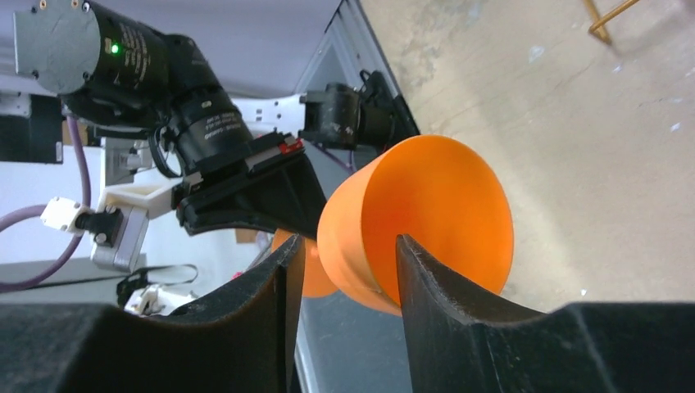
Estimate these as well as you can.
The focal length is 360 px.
the surface at [399, 369] depth (from camera): 553 mm.
front-most of the surface at [487, 185], the surface at [476, 106]: The surface at [487, 185].
the surface at [530, 129] camera distance: 387 mm.
depth at the surface at [447, 65]: 480 mm.
deeper object, the surface at [202, 288] vs the surface at [106, 184]: The surface at [202, 288].
the surface at [106, 184] to the surface at [202, 288] dist: 1719 mm.
